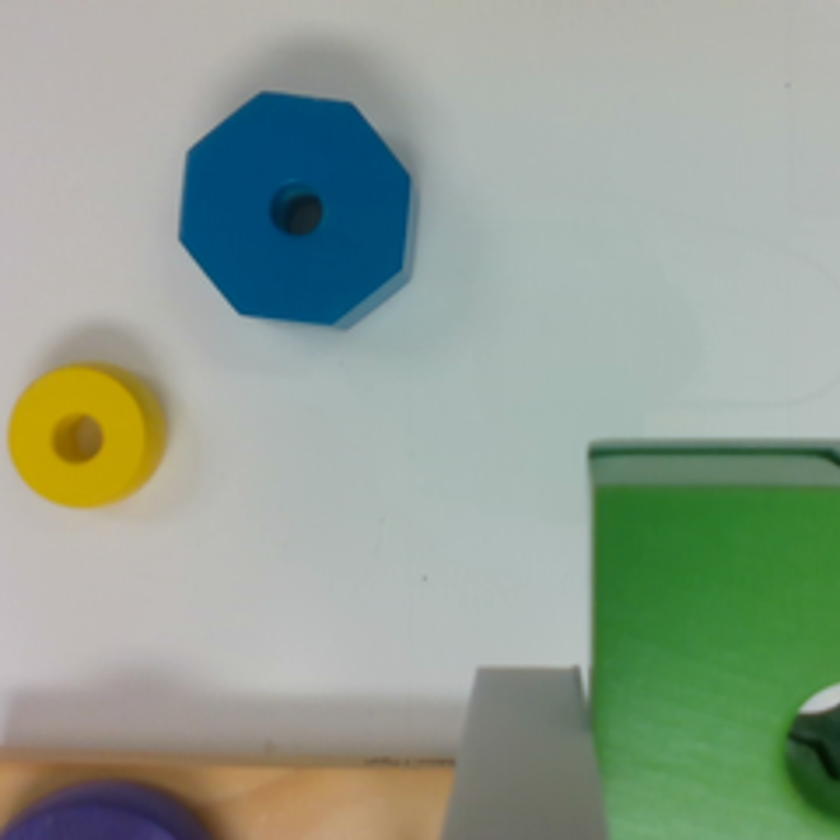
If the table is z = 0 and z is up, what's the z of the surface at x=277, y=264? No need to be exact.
about 3 cm
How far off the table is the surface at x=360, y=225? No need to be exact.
about 3 cm
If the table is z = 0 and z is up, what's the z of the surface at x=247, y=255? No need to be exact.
about 3 cm
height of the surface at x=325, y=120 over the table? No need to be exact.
about 3 cm
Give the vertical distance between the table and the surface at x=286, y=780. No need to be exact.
about 2 cm
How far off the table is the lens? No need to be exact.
about 37 cm
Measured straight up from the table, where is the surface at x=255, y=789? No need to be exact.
about 2 cm
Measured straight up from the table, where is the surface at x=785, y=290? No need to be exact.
about 0 cm
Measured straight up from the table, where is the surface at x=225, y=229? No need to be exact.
about 3 cm
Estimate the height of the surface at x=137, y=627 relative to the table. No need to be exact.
about 0 cm
